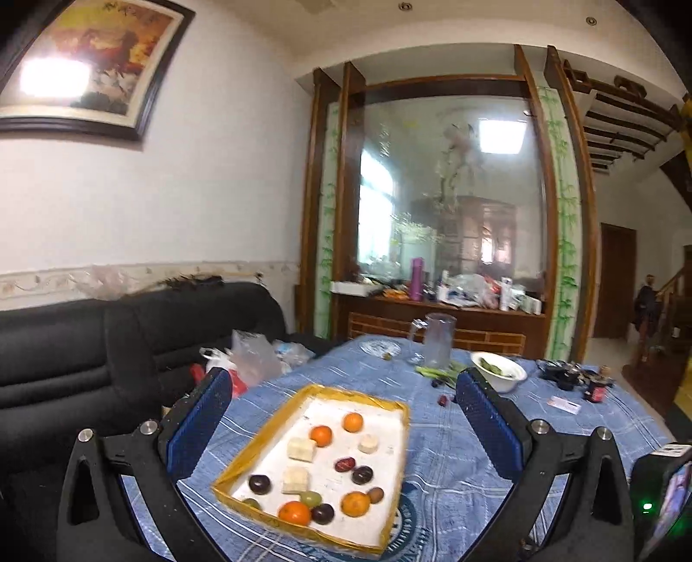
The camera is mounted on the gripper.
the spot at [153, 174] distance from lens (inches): 37.2
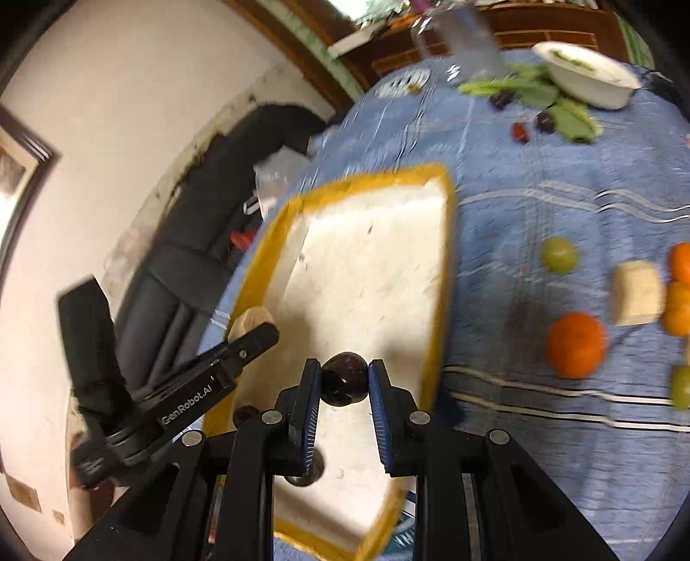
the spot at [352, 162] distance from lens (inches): 13.1
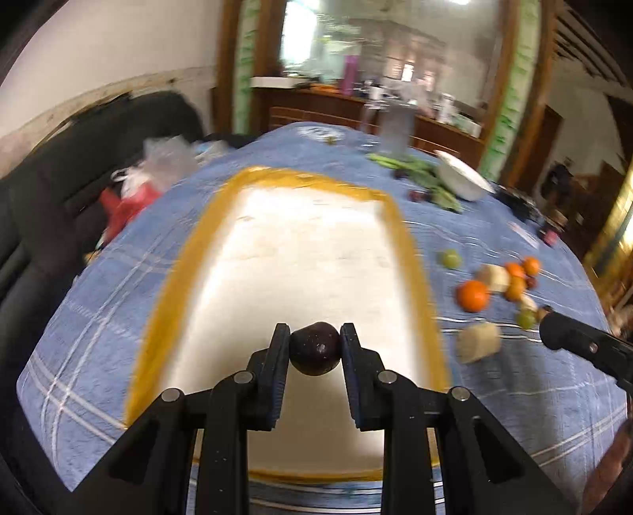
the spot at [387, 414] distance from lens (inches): 2.5
